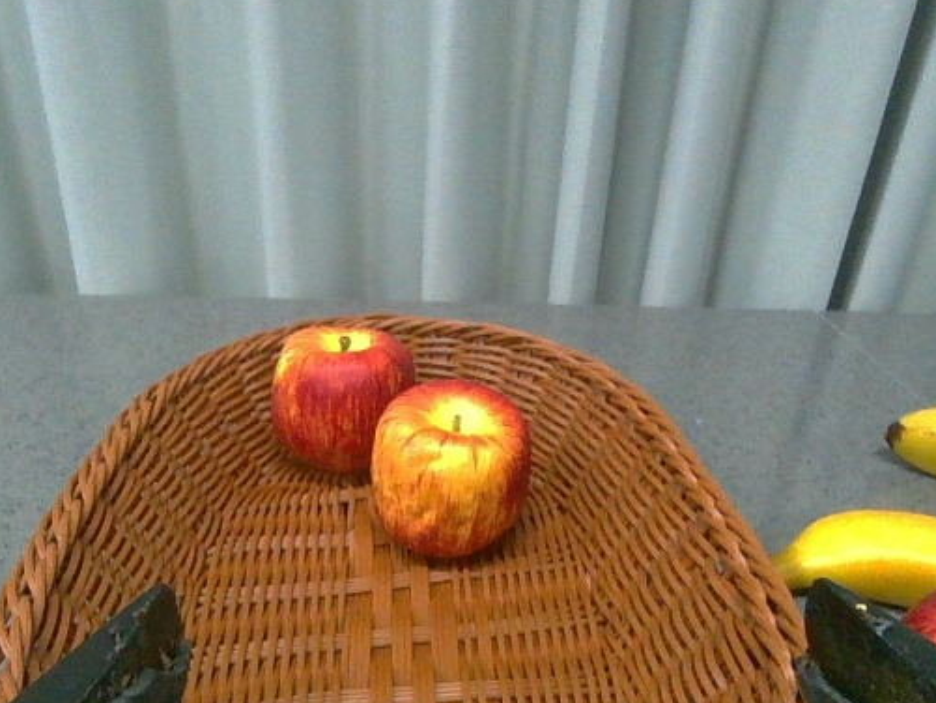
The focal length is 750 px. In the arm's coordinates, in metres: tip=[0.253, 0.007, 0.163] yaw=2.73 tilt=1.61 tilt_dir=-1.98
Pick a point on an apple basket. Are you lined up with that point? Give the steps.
Apple basket: at (568, 696)
Spot straight below the gripper: below the image
Gap right in the image ~ 0.049 m
Gap up in the image ~ 0.109 m
Image right, in the arm's axes = (cos(yaw), sin(yaw)) = (cos(2.73), sin(2.73)) = (-0.916, 0.400)
Image up, in the arm's axes = (-sin(yaw), cos(yaw)) = (-0.400, -0.916)
Move = gap right * image right + gap up * image up = 0.049 * (-0.916, 0.400) + 0.109 * (-0.400, -0.916) = (-0.088, -0.080) m
Target = tip + move = (0.253, 0.007) + (-0.088, -0.080) = (0.165, -0.073) m
Length of the move = sqrt((-0.088)**2 + (-0.080)**2) = 0.119 m
Lined up (within 0.02 m)? 0.119 >= 0.02, so no
